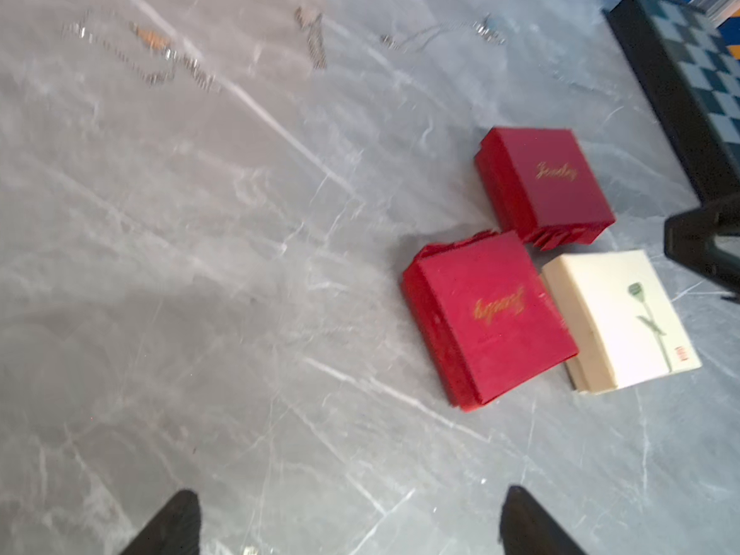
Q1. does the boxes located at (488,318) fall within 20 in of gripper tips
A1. Yes

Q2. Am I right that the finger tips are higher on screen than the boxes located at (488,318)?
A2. No

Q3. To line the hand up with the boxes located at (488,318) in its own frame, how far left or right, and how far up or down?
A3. 3.2 in right; 2.0 in down

